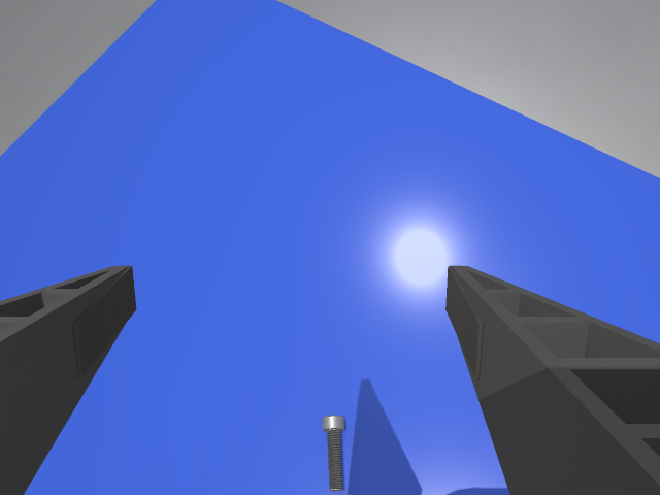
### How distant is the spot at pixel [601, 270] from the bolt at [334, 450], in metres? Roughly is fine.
0.19m

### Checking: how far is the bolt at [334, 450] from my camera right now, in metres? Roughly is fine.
0.35m

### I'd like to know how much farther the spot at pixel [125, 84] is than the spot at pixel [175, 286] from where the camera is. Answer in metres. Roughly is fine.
0.10m

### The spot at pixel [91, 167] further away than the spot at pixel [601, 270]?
yep

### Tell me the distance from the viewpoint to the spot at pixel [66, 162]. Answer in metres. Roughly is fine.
0.50m

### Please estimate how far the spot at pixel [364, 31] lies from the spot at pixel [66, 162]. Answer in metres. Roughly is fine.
0.26m

